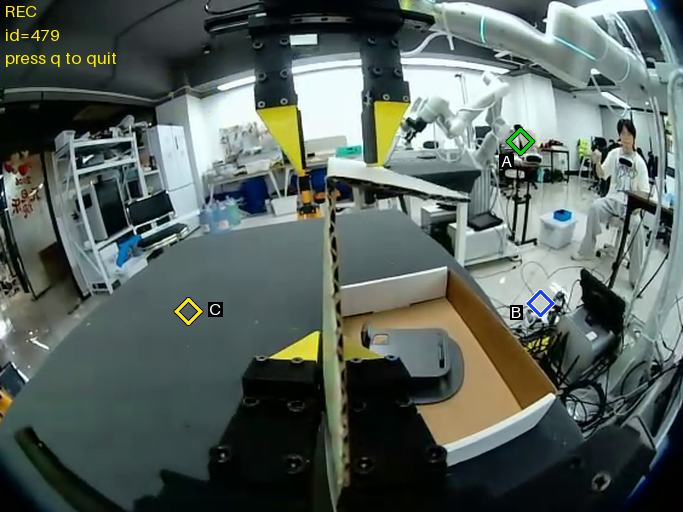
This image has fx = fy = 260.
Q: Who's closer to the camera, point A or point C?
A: Point C.
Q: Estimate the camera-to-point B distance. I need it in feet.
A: 4.0 feet.
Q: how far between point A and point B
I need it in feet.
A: 13.3 feet.
